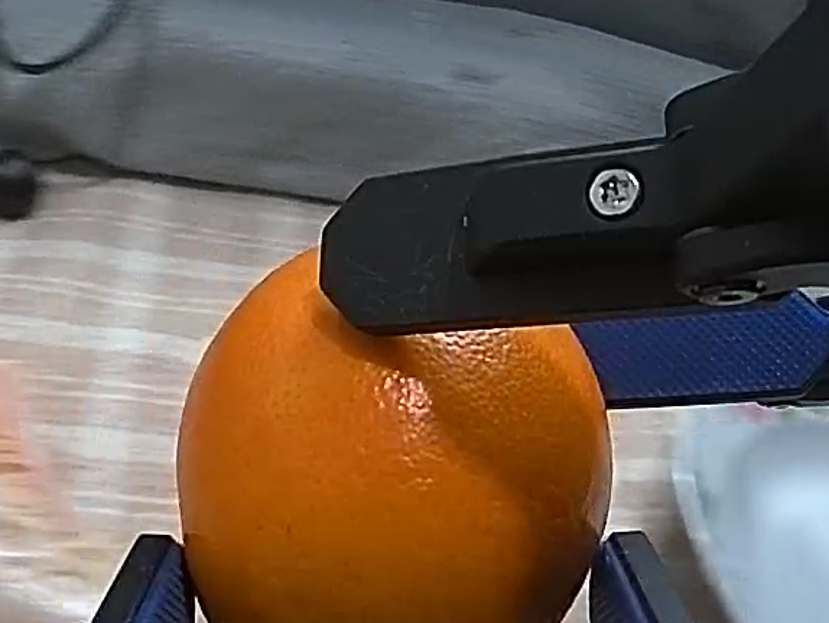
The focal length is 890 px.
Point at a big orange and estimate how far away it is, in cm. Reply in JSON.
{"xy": [393, 503], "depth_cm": 10.5}
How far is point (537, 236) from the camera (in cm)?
9.0
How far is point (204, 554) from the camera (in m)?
0.116
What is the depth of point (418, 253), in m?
0.104
